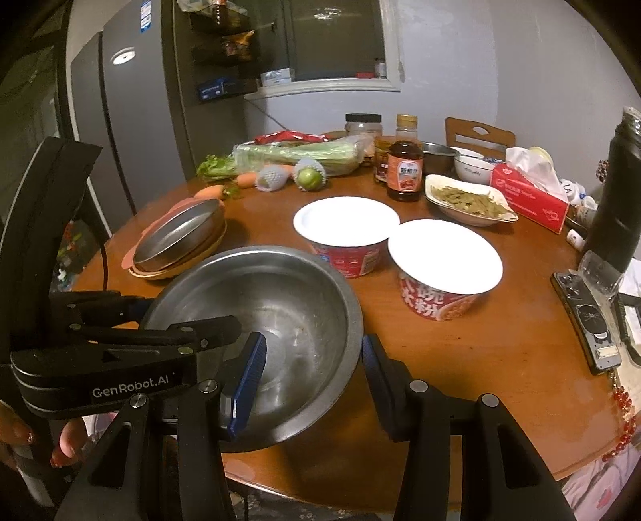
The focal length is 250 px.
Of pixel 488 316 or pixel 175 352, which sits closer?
pixel 175 352

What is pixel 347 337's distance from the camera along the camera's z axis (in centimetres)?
12.4

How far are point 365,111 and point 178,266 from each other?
138.0 centimetres

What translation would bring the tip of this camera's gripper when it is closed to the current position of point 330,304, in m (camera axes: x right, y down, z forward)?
(0.008, -0.017, 0.029)

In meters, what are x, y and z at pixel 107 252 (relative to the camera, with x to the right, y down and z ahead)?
(-0.416, -0.043, 0.360)

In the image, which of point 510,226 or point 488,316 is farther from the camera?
point 510,226

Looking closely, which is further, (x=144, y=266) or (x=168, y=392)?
(x=144, y=266)

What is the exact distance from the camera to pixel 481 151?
94.6cm

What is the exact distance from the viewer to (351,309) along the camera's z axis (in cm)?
13.6

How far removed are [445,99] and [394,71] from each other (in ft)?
1.088

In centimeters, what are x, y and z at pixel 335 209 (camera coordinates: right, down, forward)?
(2.2, -7.7, 28.5)

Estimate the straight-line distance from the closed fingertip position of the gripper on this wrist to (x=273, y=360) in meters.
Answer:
0.050

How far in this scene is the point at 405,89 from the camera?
1.032 metres

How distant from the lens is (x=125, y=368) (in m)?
0.065

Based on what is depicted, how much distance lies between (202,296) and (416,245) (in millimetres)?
188

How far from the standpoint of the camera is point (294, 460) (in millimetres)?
126

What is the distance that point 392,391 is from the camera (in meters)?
0.073

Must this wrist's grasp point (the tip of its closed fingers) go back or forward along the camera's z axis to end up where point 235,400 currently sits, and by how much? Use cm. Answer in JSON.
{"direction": "back", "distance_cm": 6.1}

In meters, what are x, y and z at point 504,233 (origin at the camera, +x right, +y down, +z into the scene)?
(0.303, -0.066, 0.310)

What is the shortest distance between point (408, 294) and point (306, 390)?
0.403 ft

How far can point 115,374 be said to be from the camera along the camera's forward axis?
0.201 ft

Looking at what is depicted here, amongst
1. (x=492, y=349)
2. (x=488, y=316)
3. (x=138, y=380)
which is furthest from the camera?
(x=488, y=316)

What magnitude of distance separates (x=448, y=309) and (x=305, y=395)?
135 mm

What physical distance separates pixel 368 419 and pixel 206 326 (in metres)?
0.122

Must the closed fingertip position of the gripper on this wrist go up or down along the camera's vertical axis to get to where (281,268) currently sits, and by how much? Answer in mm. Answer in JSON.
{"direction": "up", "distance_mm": 41}

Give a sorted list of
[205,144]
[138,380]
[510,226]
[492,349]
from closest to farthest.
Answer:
1. [138,380]
2. [492,349]
3. [510,226]
4. [205,144]

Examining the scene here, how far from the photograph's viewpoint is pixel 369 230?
0.266 meters
